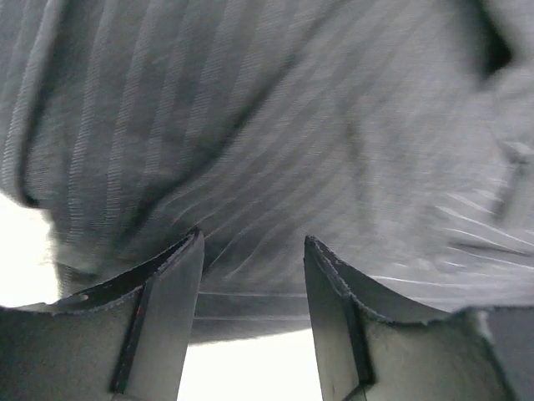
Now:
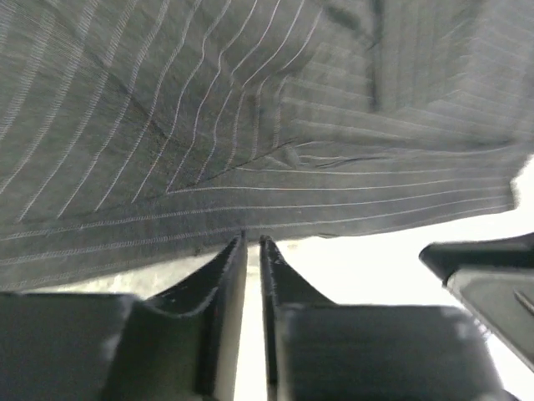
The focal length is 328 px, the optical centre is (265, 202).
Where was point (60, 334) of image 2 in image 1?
on the gripper
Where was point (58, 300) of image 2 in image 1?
on the gripper
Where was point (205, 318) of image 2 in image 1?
on the gripper
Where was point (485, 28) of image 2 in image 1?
out of view
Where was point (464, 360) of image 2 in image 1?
on the gripper
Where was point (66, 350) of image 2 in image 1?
on the gripper
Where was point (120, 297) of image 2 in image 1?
on the gripper
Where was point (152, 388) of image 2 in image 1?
on the gripper
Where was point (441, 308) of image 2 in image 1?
on the gripper
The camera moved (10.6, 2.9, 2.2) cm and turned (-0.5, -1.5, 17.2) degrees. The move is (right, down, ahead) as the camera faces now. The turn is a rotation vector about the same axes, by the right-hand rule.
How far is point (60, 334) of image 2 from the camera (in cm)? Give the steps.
Match in image 1: it moves with the camera, so can't triangulate
Depth by eye ≈ 3.2 cm
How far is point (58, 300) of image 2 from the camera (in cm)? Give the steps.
Match in image 1: it moves with the camera, so can't triangulate
Depth by eye ≈ 3.4 cm
